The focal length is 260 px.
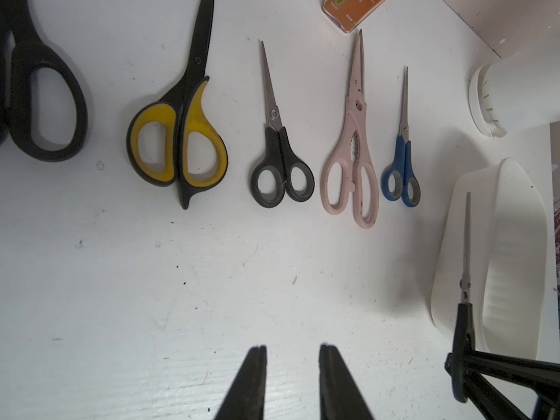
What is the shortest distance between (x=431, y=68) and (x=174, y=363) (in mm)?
452

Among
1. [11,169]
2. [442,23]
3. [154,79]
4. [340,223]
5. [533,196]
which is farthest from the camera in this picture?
[442,23]

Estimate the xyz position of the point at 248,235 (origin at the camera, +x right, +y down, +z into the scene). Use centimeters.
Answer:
(-2.6, 2.0, 22.2)

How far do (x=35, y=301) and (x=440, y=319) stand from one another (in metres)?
0.374

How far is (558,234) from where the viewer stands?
0.606 meters

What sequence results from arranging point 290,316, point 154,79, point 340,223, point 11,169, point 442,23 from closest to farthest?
point 11,169, point 154,79, point 290,316, point 340,223, point 442,23

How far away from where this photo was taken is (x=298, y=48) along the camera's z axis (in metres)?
0.260

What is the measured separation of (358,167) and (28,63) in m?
0.260

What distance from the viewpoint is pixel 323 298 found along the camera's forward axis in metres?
0.252

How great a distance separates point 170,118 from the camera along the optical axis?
19.1cm

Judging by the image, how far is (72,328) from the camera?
167 mm

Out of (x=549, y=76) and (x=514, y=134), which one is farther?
(x=514, y=134)

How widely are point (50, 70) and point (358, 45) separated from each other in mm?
275

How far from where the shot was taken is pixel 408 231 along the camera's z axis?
319 mm

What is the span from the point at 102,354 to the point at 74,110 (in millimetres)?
145

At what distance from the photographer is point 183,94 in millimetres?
200

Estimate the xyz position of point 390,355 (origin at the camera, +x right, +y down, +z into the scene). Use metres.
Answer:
(0.123, 0.152, 0.289)

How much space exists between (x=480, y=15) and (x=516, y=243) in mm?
390

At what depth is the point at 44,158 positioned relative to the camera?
162mm

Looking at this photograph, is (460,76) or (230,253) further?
(460,76)

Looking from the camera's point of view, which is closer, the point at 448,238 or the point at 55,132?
the point at 55,132

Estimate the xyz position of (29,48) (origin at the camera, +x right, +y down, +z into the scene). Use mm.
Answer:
(-146, -88, 161)

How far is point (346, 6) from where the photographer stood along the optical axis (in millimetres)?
262
